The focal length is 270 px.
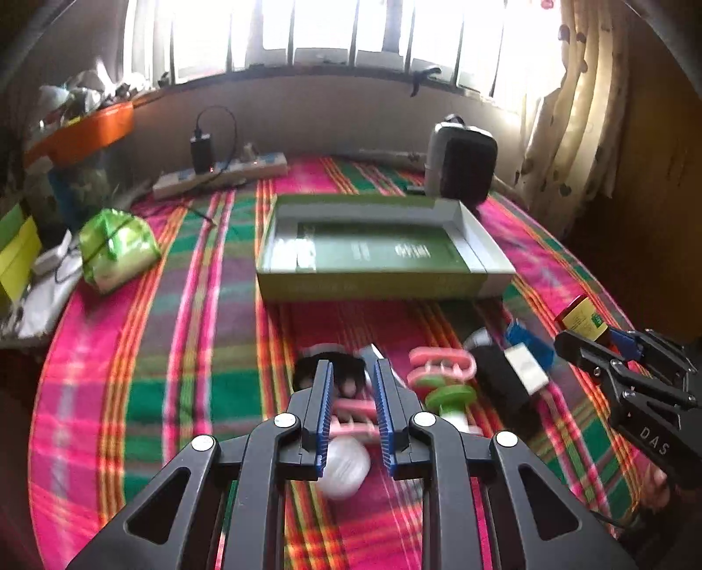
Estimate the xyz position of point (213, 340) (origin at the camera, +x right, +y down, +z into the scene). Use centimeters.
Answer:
(-10.9, 3.4, 19.3)

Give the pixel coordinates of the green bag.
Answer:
[116,250]

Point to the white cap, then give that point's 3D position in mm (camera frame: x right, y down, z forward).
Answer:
(345,467), at (-3, 86, 118)

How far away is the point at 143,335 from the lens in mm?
186

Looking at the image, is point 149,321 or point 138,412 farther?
point 149,321

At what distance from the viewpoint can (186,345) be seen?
18.7 cm

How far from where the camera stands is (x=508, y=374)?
0.160m

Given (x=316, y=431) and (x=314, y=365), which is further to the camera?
(x=314, y=365)

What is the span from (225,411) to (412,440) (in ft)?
0.441

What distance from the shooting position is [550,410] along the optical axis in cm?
16.3

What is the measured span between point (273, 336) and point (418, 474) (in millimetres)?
159

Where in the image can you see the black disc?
(347, 377)

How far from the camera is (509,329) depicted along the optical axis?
20.4cm

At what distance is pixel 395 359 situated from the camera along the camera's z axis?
195mm

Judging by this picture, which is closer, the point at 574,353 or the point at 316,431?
the point at 316,431

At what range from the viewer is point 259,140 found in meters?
0.511

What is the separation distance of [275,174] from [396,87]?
0.378m

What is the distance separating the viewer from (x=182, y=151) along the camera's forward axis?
0.471 m

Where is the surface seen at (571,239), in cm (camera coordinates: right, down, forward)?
(86.3, -22.9, 77.2)

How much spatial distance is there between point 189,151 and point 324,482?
2.192 ft
